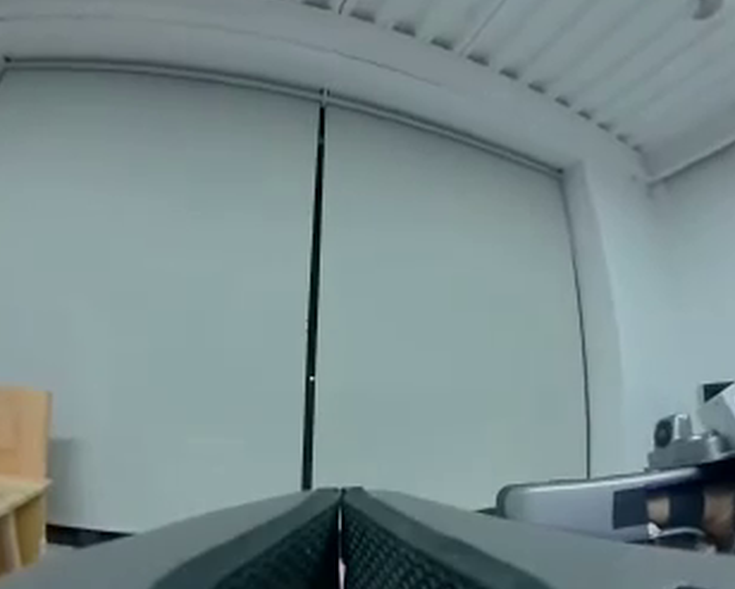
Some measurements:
Of the spot at (60, 490) and the spot at (113, 72), the camera is farther from the spot at (113, 72).
In camera coordinates, the spot at (564, 25) has a depth of 1.64m.
From the viewpoint of this photo, the spot at (616, 151) is 2.39m away.
Measured from the camera, the spot at (504, 473) sits behind the spot at (56, 304) by 0.50m.
From where the picture was taken, the spot at (149, 87) is about 1.45m away.
A string stretched from the spot at (149, 87) to the spot at (113, 72) would measure 0.23m.
